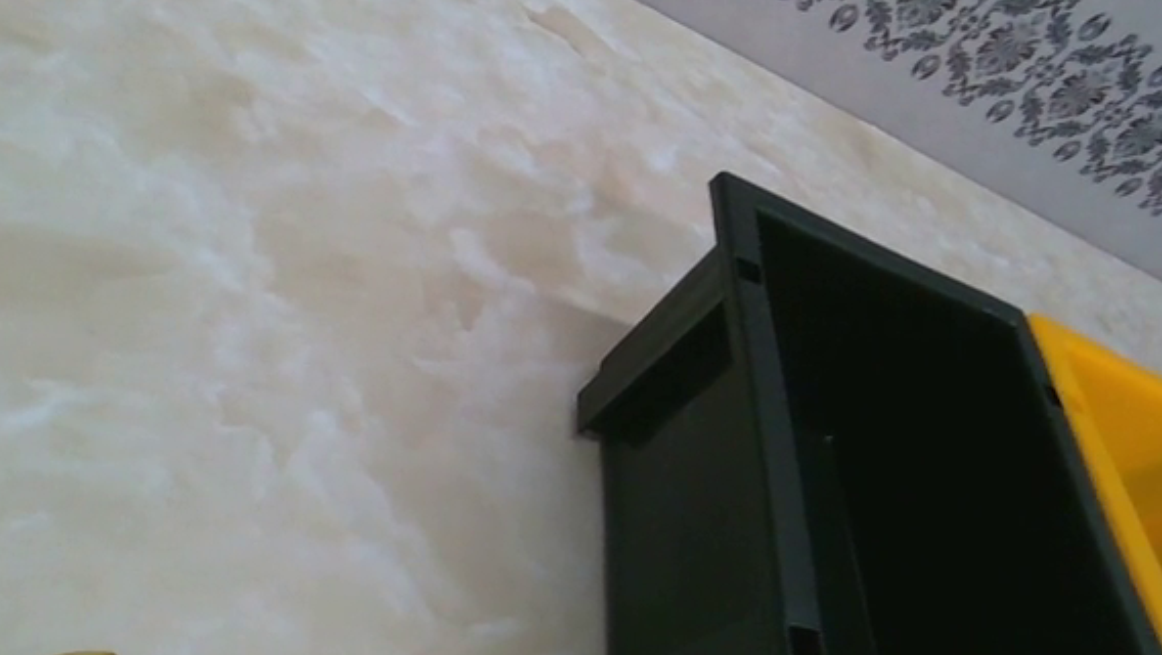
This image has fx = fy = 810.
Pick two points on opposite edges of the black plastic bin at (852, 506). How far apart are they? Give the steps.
Physical size: about 13.0 cm
Edges: (606, 532), (1107, 532)
Size in pixels = 1107 - 606 = 501 px
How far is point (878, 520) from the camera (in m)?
0.27
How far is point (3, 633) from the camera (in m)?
0.15
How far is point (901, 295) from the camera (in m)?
0.23
